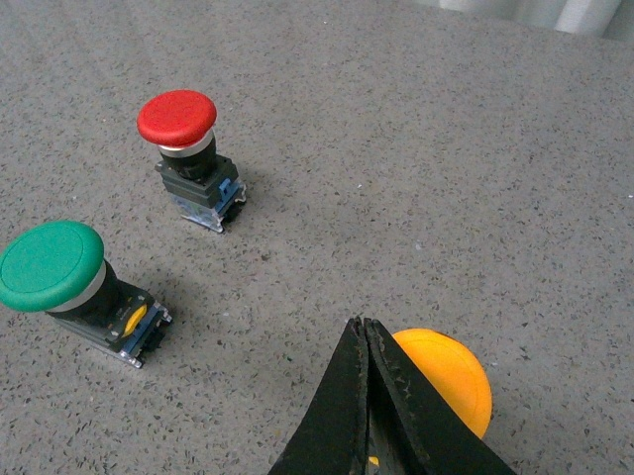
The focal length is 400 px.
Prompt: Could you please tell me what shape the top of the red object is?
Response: The top of the red object is round, like a disc.

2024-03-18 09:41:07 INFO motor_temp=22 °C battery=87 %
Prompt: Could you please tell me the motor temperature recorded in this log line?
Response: The recorded motor temperature is 22 °C.

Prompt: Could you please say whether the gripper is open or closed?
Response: The gripper looks closed, with its fingertips together.

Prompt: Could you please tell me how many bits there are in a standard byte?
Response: There are eight bits in a standard byte.

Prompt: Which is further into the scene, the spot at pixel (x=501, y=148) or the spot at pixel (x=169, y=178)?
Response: The spot at pixel (x=501, y=148).

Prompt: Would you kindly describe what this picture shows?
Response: The picture shows a red, a green and a yellow-orange push button on a speckled grey surface, with dark gripper fingers in front of the yellow-orange one.

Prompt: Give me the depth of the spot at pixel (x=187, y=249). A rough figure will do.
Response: 236 mm.

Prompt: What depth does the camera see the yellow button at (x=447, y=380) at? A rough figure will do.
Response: 113 mm.

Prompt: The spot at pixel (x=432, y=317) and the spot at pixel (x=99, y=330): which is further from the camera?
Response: The spot at pixel (x=432, y=317).

